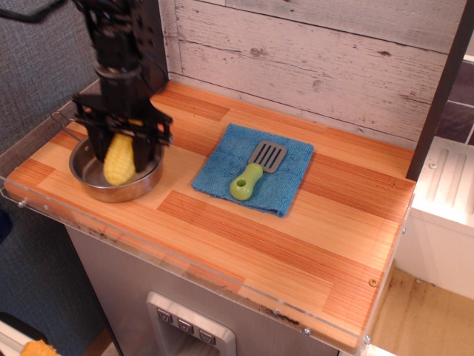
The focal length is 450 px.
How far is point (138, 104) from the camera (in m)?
0.433
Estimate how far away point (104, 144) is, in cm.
46.1
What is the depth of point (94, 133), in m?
0.443
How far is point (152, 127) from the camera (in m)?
0.432
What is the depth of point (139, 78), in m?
0.421
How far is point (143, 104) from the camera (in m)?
0.440
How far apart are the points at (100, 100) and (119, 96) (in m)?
0.039
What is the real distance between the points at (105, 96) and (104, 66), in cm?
3.1
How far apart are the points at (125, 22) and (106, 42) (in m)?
0.028
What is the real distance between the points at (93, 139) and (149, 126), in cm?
6.1
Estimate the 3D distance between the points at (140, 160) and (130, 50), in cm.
11.0
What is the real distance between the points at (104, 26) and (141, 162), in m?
0.132
